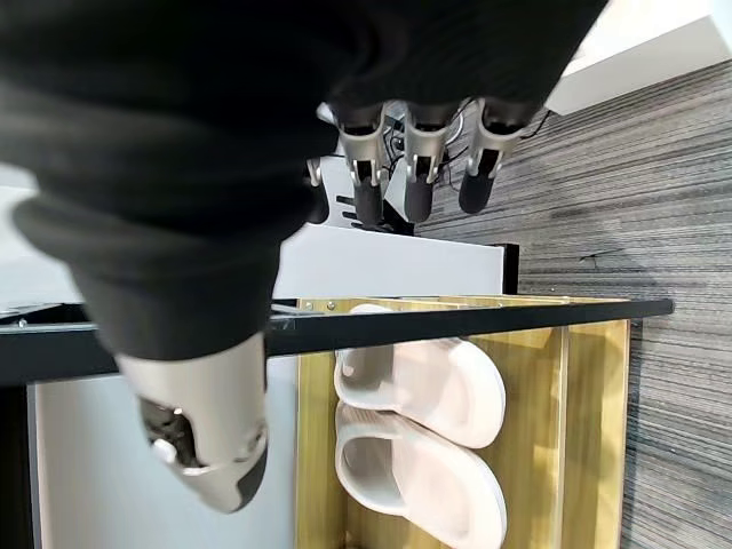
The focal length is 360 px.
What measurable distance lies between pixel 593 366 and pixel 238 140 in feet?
2.044

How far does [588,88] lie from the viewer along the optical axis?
22.12 inches

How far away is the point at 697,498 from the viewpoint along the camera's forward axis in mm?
499

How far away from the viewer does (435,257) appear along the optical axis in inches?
24.91

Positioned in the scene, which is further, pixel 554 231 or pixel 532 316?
pixel 554 231

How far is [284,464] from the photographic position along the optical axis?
463 millimetres

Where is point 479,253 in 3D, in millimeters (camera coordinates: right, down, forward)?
(257, -70, 701)

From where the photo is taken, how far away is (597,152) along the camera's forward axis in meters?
0.612

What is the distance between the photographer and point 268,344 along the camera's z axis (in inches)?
8.22

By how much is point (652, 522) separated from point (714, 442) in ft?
0.533

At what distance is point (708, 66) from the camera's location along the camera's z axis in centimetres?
48.3

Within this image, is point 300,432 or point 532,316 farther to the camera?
point 300,432

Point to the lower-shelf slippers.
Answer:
[423,440]

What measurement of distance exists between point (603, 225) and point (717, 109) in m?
0.204

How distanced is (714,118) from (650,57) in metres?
0.126

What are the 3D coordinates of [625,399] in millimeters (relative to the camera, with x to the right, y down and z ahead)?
(394, 159, 510)

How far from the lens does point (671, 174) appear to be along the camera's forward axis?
1.730ft

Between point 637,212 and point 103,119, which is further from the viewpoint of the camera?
point 637,212
